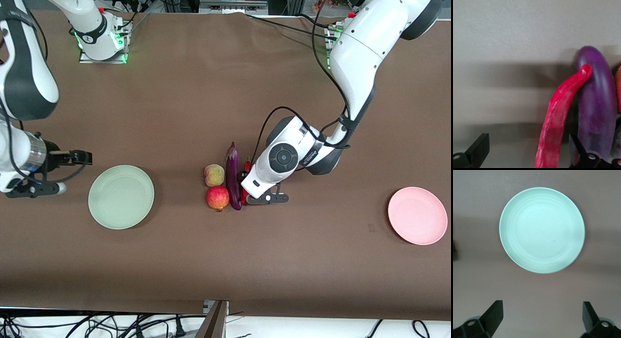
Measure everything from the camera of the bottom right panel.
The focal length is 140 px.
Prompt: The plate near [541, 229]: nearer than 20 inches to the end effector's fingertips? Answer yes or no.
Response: Yes.

